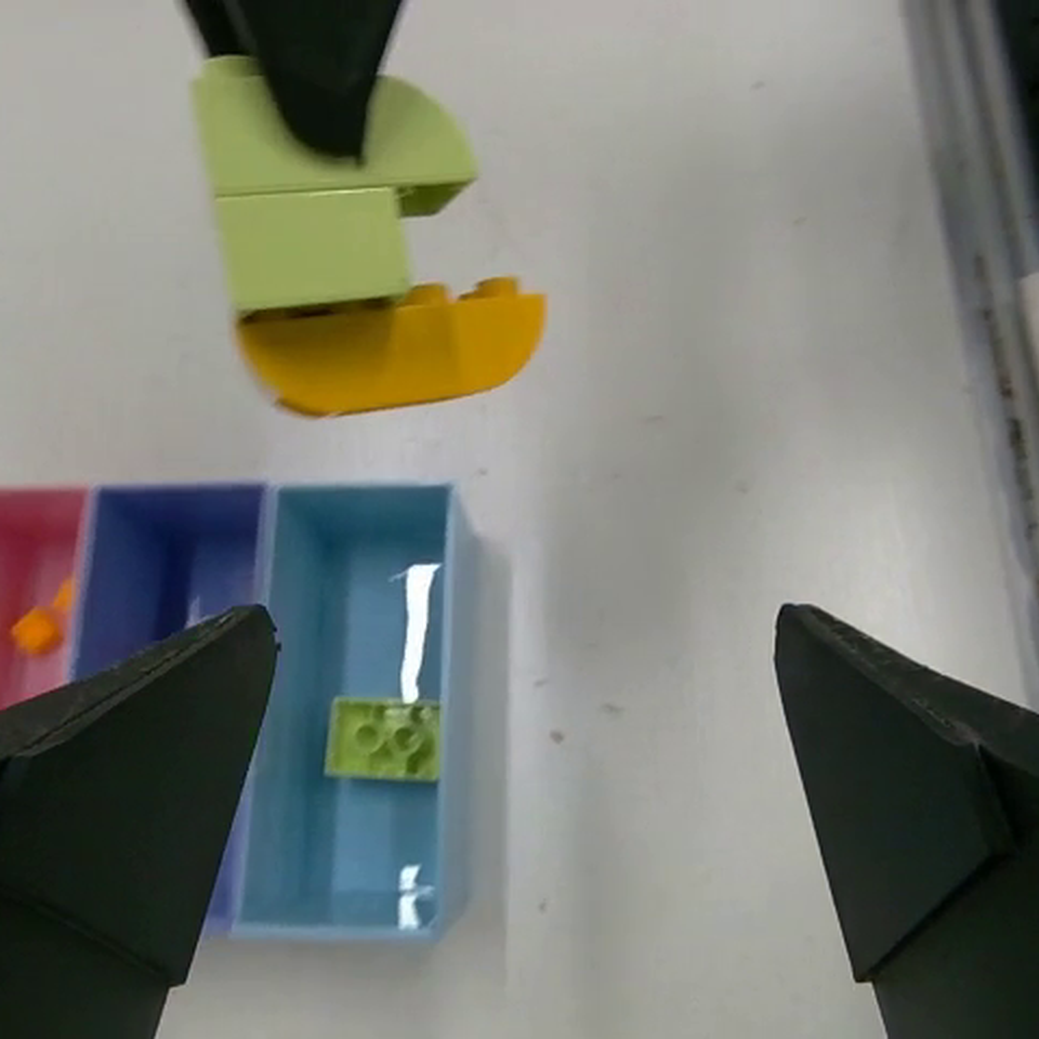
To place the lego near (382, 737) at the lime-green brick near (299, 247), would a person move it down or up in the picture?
Up

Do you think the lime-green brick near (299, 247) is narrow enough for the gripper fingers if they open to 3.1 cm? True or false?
True

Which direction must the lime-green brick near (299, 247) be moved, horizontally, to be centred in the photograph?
Right

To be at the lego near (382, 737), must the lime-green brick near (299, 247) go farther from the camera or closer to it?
Farther

